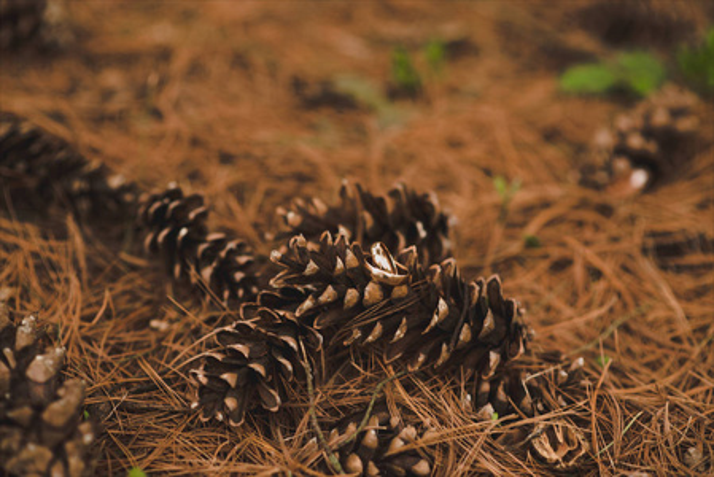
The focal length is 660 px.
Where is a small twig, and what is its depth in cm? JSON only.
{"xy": [371, 406], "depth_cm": 25.6}
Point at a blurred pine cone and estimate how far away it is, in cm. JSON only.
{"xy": [376, 220], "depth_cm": 29.8}
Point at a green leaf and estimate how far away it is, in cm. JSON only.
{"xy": [589, 78], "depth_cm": 43.7}
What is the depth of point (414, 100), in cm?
45.3
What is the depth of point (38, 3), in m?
0.405
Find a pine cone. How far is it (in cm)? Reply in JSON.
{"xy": [399, 306], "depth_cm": 26.4}
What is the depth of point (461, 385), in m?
0.272
